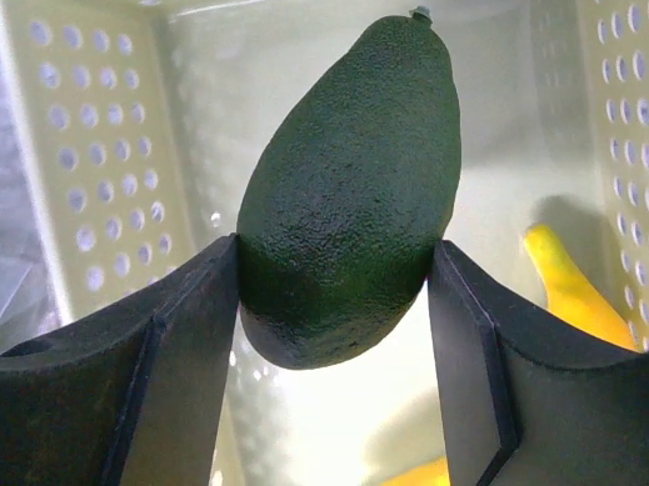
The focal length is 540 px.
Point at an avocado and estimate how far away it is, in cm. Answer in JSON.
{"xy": [354, 180], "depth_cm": 12.8}
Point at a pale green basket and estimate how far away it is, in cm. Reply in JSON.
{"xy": [170, 39], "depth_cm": 25.1}
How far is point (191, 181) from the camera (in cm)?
26.0
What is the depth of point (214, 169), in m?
0.26
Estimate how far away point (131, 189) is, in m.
0.22
